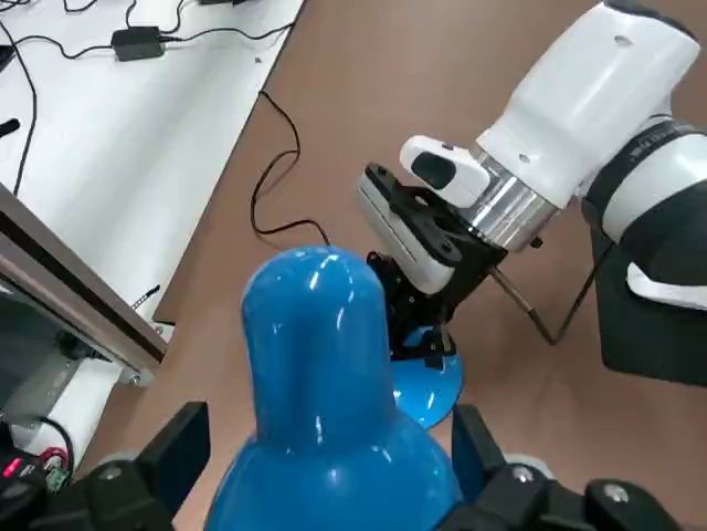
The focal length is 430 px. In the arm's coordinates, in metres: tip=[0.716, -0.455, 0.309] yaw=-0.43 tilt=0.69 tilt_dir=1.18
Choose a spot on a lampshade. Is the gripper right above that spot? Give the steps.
Lampshade: at (325, 364)
Going straight down, the gripper lands at: (333, 410)
Error right in the image ≈ 0.000 m
Error up in the image ≈ 0.007 m
Image right, in the arm's axes = (cos(yaw), sin(yaw)) = (cos(-0.43), sin(-0.43)) = (0.909, -0.417)
Image up, in the arm's axes = (-sin(yaw), cos(yaw)) = (0.417, 0.909)
Move = error right * image right + error up * image up = 0.000 * (0.909, -0.417) + 0.007 * (0.417, 0.909) = (0.003, 0.006) m
Goal = tip + move = (0.716, -0.455) + (0.003, 0.006) = (0.719, -0.449) m
Length of the move = sqrt(0.003^2 + 0.006^2) = 0.007 m
Lined up (within 0.02 m)? 0.007 < 0.02, so yes
